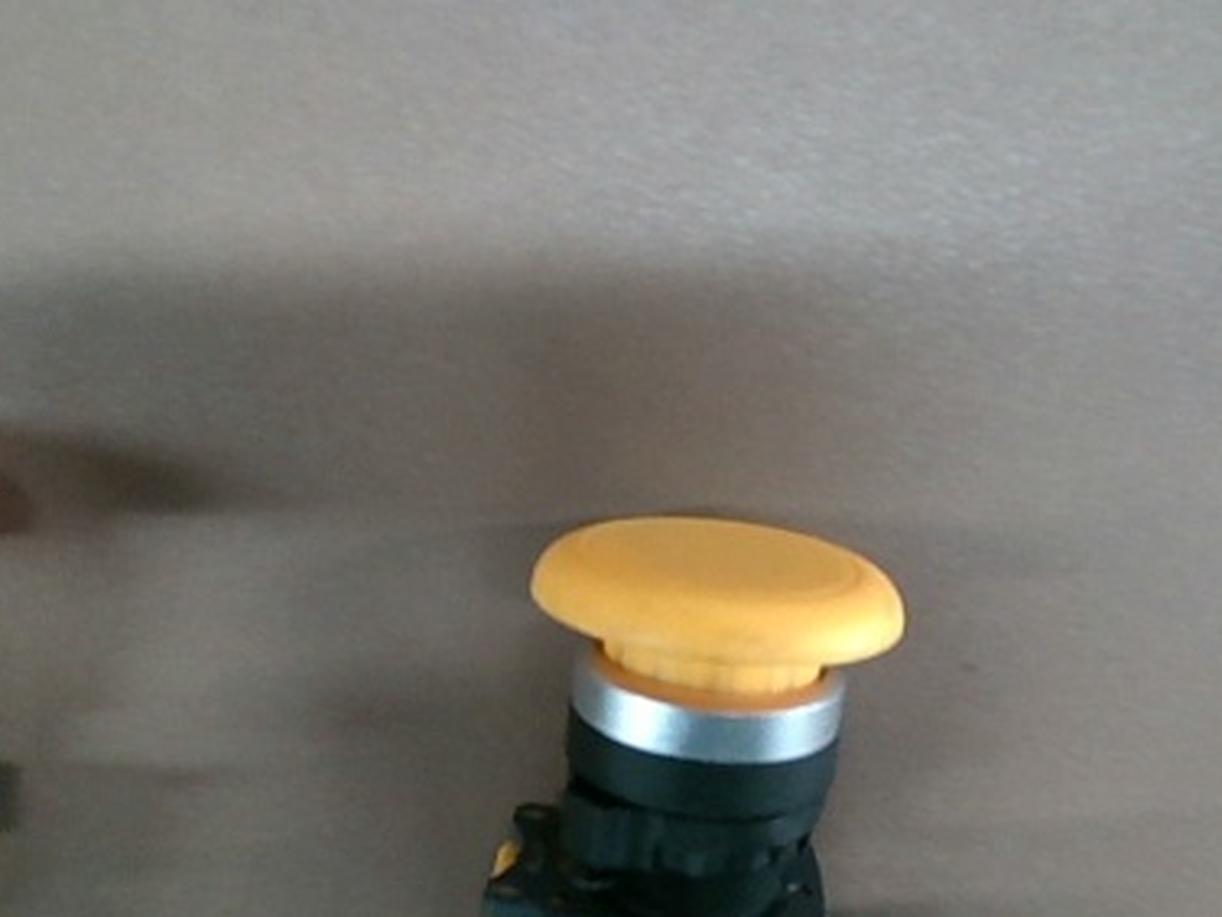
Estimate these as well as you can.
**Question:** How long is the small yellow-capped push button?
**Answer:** 4.0cm

